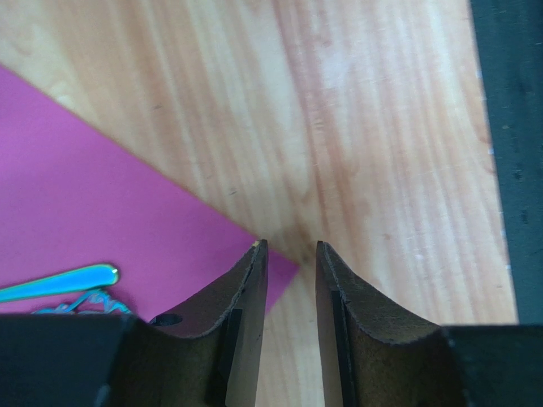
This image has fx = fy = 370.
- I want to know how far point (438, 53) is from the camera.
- The z-distance from the camera to point (438, 53) is 134 millimetres.
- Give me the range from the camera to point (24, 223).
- The distance from the camera to point (24, 223) is 175 millimetres.
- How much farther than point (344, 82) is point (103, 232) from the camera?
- Compared with point (344, 82), point (103, 232) is farther from the lens by 28 millimetres.
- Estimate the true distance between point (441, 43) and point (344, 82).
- distance from point (441, 43) to point (344, 82) is roughly 38 millimetres
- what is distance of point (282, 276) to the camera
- The camera is separated from point (282, 276) by 159 millimetres.
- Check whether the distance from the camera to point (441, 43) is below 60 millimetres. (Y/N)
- N.
